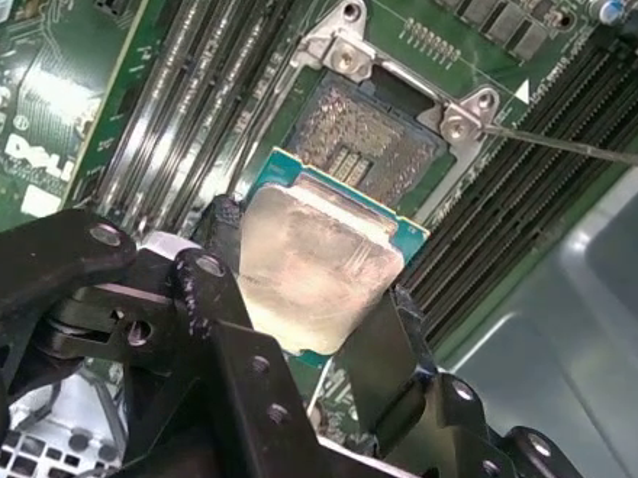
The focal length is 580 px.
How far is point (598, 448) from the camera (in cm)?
17.8
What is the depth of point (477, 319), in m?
0.249
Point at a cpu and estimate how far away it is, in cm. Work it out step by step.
Position in the image: (306, 252)
Edges: (241, 224), (375, 301)
Apparent span = √((375 − 241)² + (301 − 224)²) = 155 px
True span ≈ 4.0 cm
Depth = focal length × true span ÷ apparent span = 580 × 4.0 ÷ 155 = 15.0 cm
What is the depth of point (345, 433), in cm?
29.3
